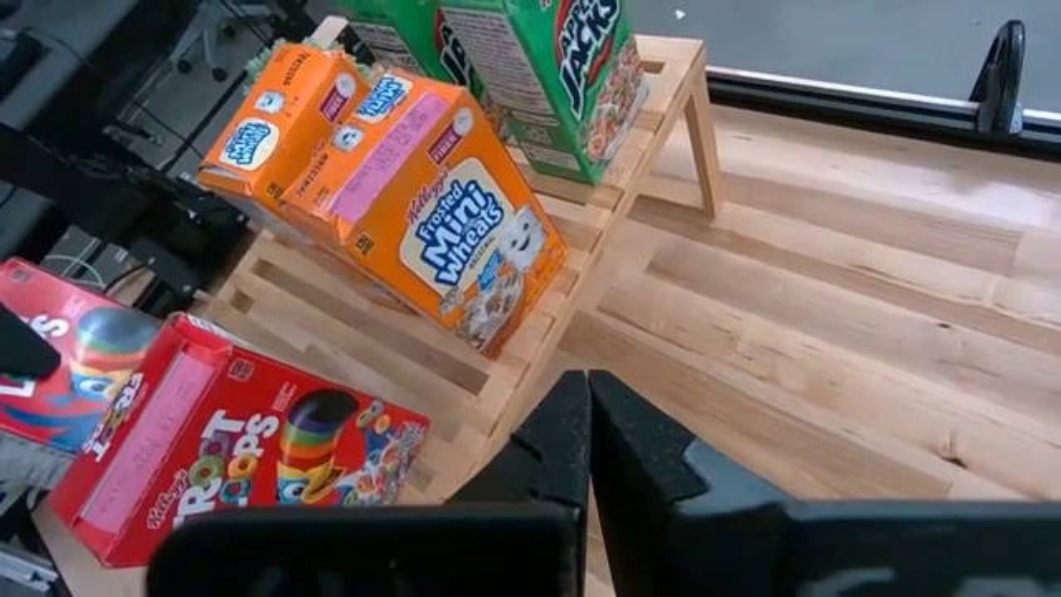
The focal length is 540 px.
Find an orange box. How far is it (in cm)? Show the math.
Position in the image: (410, 198)
Opposite edges: (384, 284), (492, 131)
Size in pixels = sqrt((492 - 384)**2 + (284 - 131)**2) = 187 px
Physical size ~ 7.1 cm
Depth = focal length * physical size / size in pixels = 540 * 7.1 / 187 = 20.5 cm
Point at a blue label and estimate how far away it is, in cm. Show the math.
Position in the image: (466, 216)
Opposite edges: (429, 264), (485, 192)
Size in pixels = sqrt((485 - 429)**2 + (264 - 192)**2) = 91 px
Physical size ~ 3.7 cm
Depth = focal length * physical size / size in pixels = 540 * 3.7 / 91 = 22.0 cm
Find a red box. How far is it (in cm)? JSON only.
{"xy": [229, 431], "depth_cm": 18.1}
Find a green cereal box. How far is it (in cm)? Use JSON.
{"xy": [551, 48], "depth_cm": 22.9}
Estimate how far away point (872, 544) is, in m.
0.034
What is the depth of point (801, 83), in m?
0.469
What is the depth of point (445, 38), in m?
0.273
